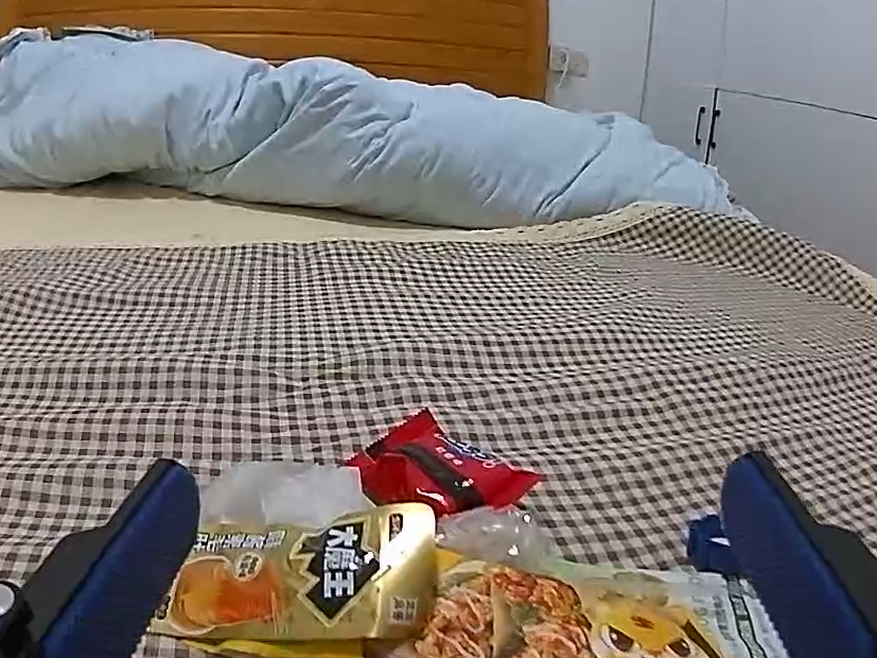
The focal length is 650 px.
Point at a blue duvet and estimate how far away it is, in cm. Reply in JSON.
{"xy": [54, 113], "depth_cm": 97.9}
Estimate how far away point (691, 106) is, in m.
2.010
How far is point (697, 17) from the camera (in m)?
1.940
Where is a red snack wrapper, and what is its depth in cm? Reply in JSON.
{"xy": [414, 463], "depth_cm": 33.4}
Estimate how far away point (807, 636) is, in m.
0.074
